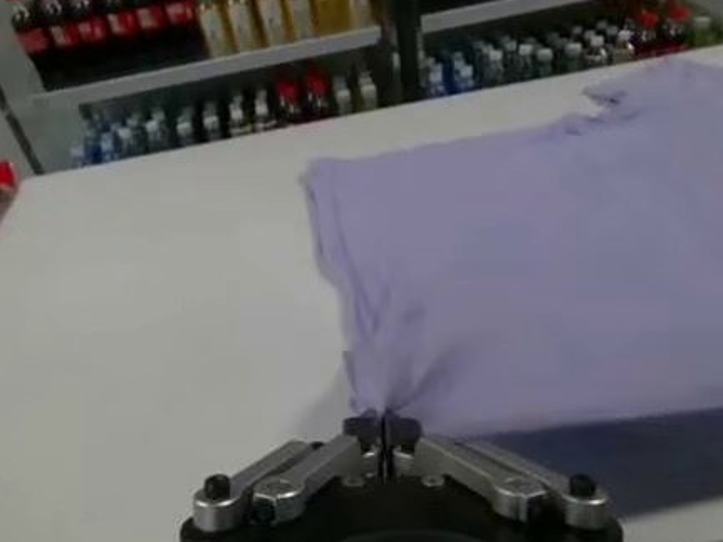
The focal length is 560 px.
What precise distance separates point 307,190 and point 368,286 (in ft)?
0.617

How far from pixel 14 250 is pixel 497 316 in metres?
0.495

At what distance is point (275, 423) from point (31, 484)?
6.09 inches

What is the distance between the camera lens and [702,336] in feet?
1.136

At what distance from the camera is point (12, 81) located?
4.319 feet

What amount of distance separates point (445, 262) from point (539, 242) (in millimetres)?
77

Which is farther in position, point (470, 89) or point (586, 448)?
point (470, 89)

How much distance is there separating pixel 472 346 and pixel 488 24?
1.549 m

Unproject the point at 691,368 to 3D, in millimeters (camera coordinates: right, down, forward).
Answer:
(194, 57, 326)

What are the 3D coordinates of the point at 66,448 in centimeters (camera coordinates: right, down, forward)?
(-19.0, 11.4, 34.6)

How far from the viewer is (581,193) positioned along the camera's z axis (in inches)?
19.40

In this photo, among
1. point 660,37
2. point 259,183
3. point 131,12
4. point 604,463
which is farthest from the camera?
point 660,37

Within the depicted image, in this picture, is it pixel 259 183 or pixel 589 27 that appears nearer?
pixel 259 183

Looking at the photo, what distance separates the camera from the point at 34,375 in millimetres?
408

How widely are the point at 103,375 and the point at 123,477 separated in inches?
3.97

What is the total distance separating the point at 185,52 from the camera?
139.4 centimetres

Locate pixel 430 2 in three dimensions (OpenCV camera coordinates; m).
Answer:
(0.171, -0.669, 1.409)

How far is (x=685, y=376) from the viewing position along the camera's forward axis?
321mm

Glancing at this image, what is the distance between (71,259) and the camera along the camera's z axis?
537 millimetres

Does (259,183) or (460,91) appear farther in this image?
(460,91)

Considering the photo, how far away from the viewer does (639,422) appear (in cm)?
30.8

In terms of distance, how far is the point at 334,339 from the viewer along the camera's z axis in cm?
39.2

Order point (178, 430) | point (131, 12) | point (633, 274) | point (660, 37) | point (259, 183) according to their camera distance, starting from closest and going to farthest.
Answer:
point (178, 430)
point (633, 274)
point (259, 183)
point (131, 12)
point (660, 37)
